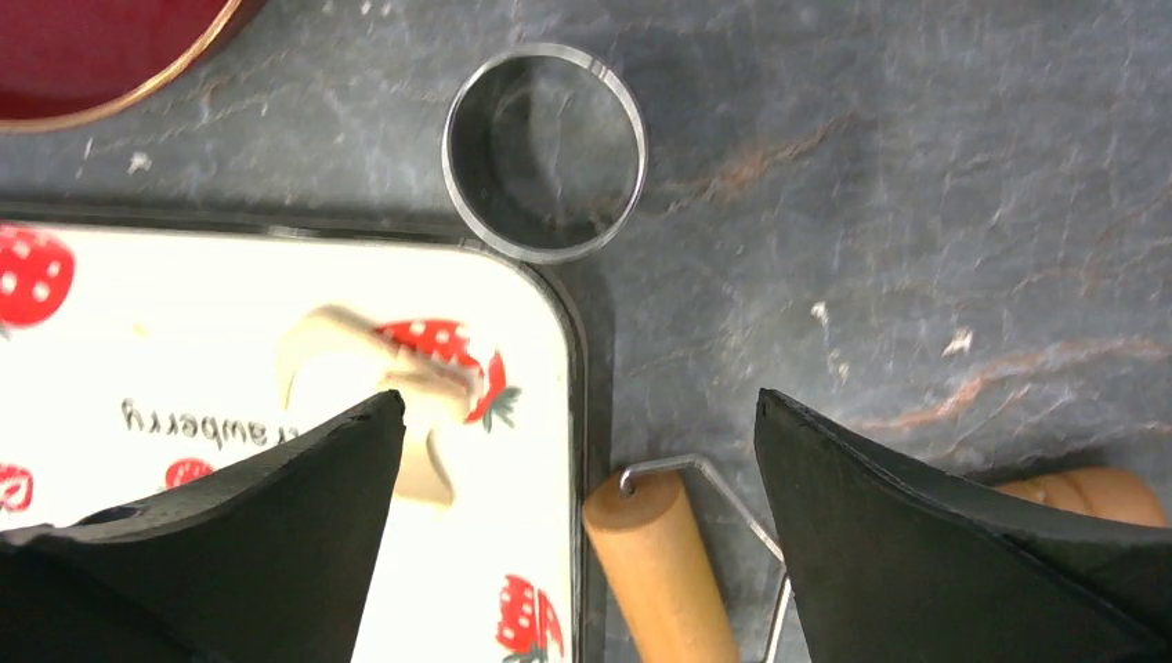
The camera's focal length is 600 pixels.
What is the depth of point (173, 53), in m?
0.209
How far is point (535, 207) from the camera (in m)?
0.213
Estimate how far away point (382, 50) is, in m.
0.201
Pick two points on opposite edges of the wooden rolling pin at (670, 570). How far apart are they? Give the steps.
Real span ≈ 3.9 cm
Opposite edges: (614, 590), (708, 558)
Apparent span = √((708 − 614)² + (590 − 558)²) = 99 px
